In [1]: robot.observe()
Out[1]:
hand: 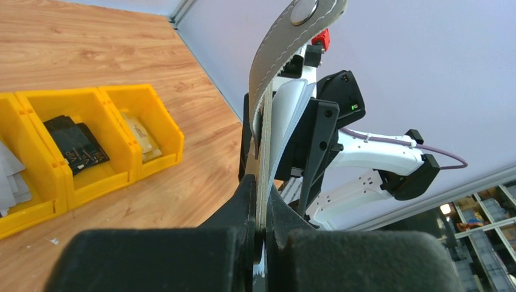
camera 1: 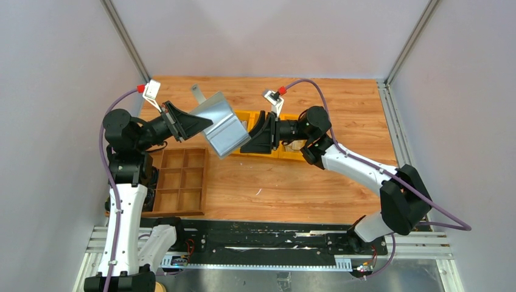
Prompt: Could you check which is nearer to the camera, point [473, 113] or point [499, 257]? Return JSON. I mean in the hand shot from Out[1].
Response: {"estimate": "point [473, 113]"}

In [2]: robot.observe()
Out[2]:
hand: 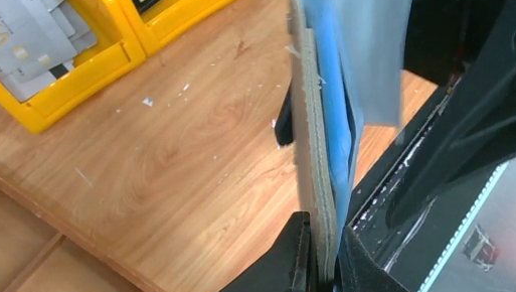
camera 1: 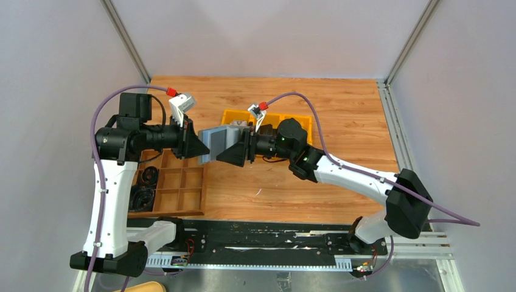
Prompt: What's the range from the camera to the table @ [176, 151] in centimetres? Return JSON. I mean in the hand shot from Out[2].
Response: {"estimate_cm": 45.9}

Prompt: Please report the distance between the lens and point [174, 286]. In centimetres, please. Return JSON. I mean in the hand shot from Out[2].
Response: {"estimate_cm": 43.7}

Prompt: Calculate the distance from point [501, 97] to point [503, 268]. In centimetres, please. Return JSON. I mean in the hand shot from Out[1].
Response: {"estimate_cm": 446.9}

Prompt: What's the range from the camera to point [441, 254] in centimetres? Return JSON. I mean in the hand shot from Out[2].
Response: {"estimate_cm": 51.7}

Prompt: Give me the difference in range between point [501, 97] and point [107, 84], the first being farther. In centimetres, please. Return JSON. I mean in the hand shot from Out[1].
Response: {"estimate_cm": 10.1}

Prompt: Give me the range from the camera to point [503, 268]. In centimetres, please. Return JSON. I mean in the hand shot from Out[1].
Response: {"estimate_cm": 368.0}

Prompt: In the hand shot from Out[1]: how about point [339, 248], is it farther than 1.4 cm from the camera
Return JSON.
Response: {"estimate": true}

